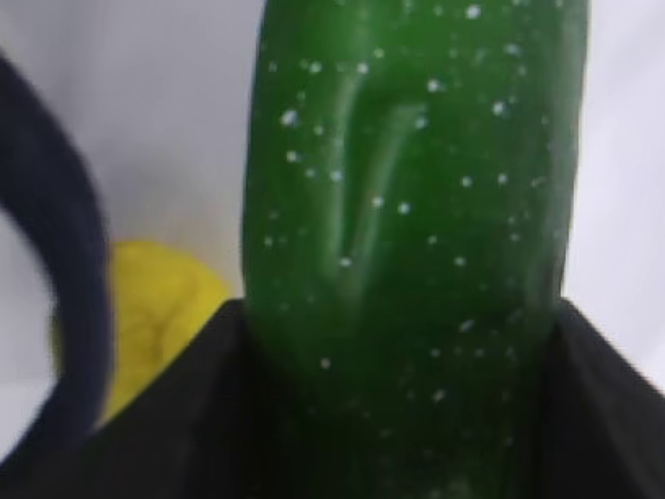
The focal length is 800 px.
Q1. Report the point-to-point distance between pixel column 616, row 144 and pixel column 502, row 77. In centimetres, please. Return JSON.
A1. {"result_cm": 12.3}

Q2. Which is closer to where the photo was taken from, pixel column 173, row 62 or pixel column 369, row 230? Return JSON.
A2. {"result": "pixel column 369, row 230"}

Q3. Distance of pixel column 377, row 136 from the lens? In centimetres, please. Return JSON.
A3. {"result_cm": 9.0}

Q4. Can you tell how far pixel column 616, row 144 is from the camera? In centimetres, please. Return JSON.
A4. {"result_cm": 20.0}

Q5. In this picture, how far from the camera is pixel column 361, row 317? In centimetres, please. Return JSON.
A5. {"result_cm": 9.5}

